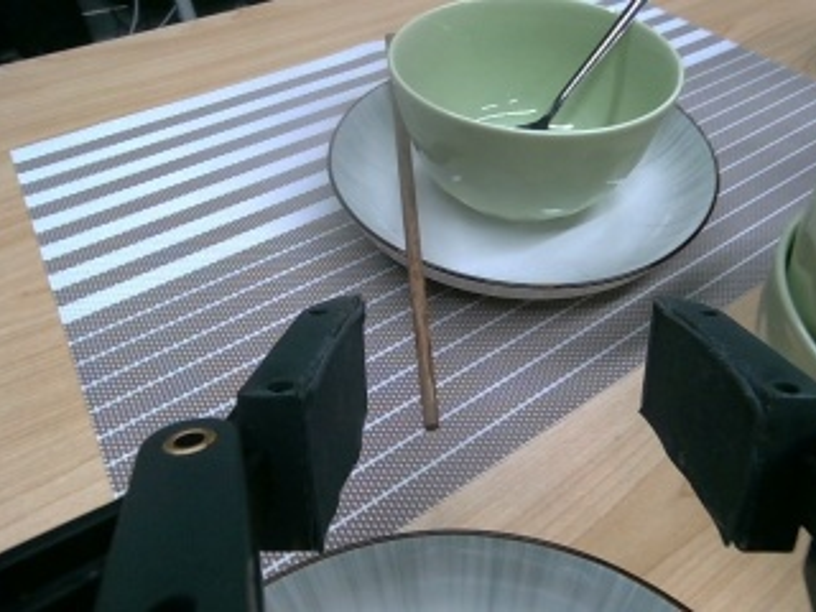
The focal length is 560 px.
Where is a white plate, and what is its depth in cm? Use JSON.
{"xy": [564, 258], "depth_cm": 24.6}
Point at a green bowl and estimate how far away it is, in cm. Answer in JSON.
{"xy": [488, 54], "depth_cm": 27.7}
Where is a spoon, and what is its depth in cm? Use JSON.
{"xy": [603, 49], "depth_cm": 25.4}
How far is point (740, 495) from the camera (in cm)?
7.4
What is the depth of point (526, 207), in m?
0.232
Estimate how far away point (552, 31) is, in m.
0.272
